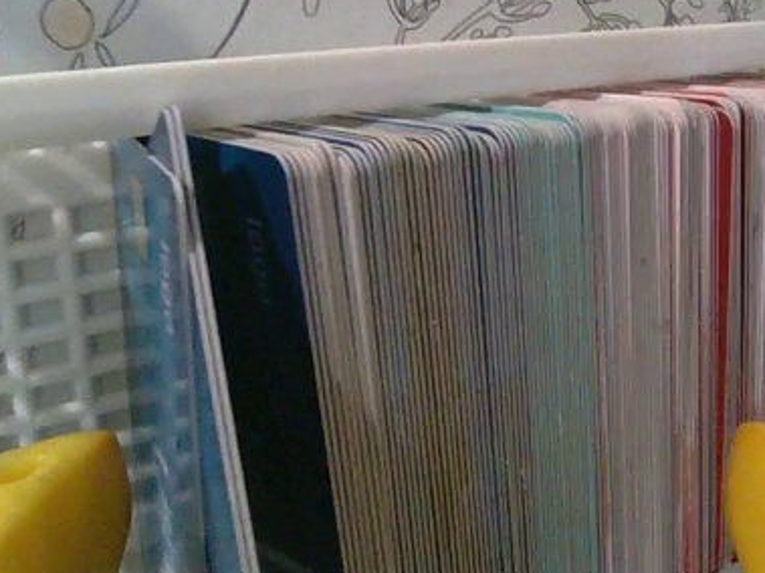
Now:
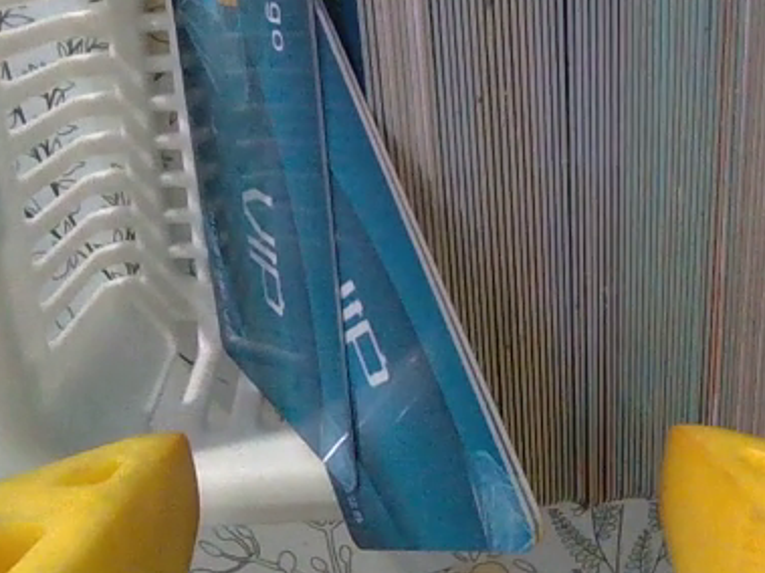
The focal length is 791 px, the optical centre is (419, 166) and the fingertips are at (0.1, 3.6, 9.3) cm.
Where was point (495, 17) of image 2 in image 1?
[422, 258]
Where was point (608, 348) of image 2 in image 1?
[527, 519]
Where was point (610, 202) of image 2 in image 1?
[521, 396]
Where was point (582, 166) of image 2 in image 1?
[498, 371]
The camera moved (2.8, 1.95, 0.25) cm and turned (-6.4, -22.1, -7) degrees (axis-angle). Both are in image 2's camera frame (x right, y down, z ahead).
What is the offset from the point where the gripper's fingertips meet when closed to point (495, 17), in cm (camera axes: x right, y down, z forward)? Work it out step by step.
Match in image 1: (422, 258)
Lens distortion: small
With the camera's turn undone = (422, 258) rotated by (6.4, 22.1, 7) degrees = (735, 191)
Disparity in x = 735 - 495 = 240 px
Pixels from centre = 735 - 419 = 316 px
Depth = (focal length * move right - pixels from centre * move ahead) / disparity = (791 * 2.8 - 316 * 0.25) / 240 = (2214.8 - 79) / 240 = 2135.8 / 240 = 8.9 cm
Right of the camera = (x - centre x) * depth / focal length = (495 - 419) * 8.9 / 791 = 0.9 cm
Down from the camera = (y - centre y) * depth / focal length = (17 - 166) * 8.9 / 791 = -1.7 cm
Offset = (right, down, depth) - fingertips = (0.9, -1.7, 8.9) - (0.1, 3.6, 9.3) = (0.8, -5.3, -0.4) cm
Is that point where the fingertips would close? no
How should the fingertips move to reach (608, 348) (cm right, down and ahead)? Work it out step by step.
Match in image 1: (527, 519)
Lens distortion: small
With the camera's turn undone = (527, 519) rotated by (6.4, 22.1, 7) degrees = (813, 485)
Disparity in x = 813 - 608 = 205 px
Pixels from centre = 813 - 419 = 394 px
Depth = (focal length * move right - pixels from centre * move ahead) / disparity = (791 * 2.8 - 394 * 0.25) / 205 = (2214.8 - 98.5) / 205 = 2116.3 / 205 = 10.3 cm
Right of the camera = (x - centre x) * depth / focal length = (608 - 419) * 10.3 / 791 = 2.5 cm
Down from the camera = (y - centre y) * depth / focal length = (348 - 166) * 10.3 / 791 = 2.4 cm
Offset = (right, down, depth) - fingertips = (2.5, 2.4, 10.3) - (0.1, 3.6, 9.3) = (2.4, -1.2, 1.0) cm
Is that point where the fingertips would close? maybe
